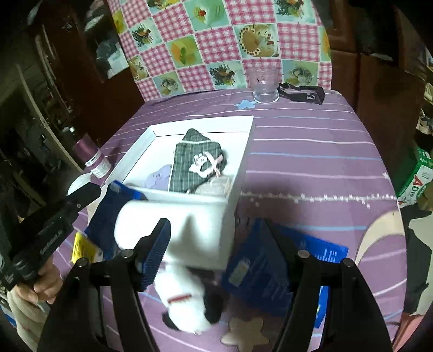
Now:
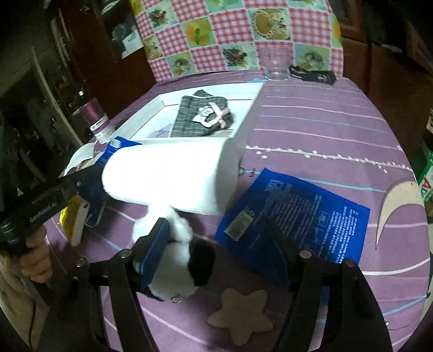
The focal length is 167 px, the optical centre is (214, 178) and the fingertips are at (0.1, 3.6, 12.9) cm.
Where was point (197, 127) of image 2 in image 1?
[194, 177]
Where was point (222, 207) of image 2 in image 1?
[224, 263]
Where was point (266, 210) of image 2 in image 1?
[259, 258]
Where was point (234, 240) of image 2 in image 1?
[236, 286]
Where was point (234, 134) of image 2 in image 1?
[229, 195]
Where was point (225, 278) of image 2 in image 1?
[231, 311]
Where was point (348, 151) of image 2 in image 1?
[335, 189]
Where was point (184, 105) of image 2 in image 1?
[179, 153]
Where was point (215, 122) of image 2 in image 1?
[210, 172]
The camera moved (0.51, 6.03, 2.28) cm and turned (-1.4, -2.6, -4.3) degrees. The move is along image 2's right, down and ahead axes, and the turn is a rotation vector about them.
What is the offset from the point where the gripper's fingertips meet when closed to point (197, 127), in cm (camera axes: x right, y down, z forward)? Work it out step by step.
Same point in image 1: (194, 177)
Lens distortion: small
Corrected for the turn = (194, 177) rotated by (1.4, 2.6, 4.3) degrees = (202, 172)
Shift in y = 172 - 127 = 45 px
Pixels from centre = 172 - 178 = -6 px
Depth = (focal length * move down - pixels from centre * move ahead) / shift = (167 * 6.03 - (-6) * 2.28) / 45 = (1007.01 - (-13.68)) / 45 = 1020.69 / 45 = 22.7 cm
Right of the camera ~ -2.4 cm
Down from the camera ~ -7.2 cm
From the fingertips = (right, down, depth) - fingertips = (-2.4, -7.2, 22.7) - (0.1, 3.6, 12.9) = (-2.5, -10.8, 9.8) cm
Between the fingers? no
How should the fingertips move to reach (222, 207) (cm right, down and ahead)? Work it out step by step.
Same point in image 1: (224, 263)
Lens distortion: too large to triangulate
Depth ~ 13.7 cm
Right of the camera = (x - centre x) * depth / focal length = (222 - 214) * 13.7 / 167 = 0.7 cm
Down from the camera = (y - centre y) * depth / focal length = (207 - 178) * 13.7 / 167 = 2.4 cm
From the fingertips = (right, down, depth) - fingertips = (0.7, 2.4, 13.7) - (0.1, 3.6, 12.9) = (0.6, -1.2, 0.8) cm
Between the fingers? maybe
